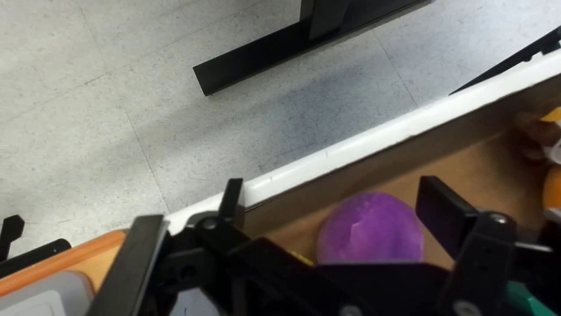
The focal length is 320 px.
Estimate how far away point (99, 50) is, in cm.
76.2
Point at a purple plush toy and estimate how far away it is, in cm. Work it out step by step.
Location: (371, 231)
Edges: (322, 228), (419, 226)
Size in the image = sqrt((419 - 322)^2 + (228 - 226)^2) = 97 px
Actual size: about 5.4 cm
Distance from the camera = focal length * actual size / size in the image = 320 * 5.4 / 97 = 17.8 cm
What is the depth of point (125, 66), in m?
0.753
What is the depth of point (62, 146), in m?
0.731
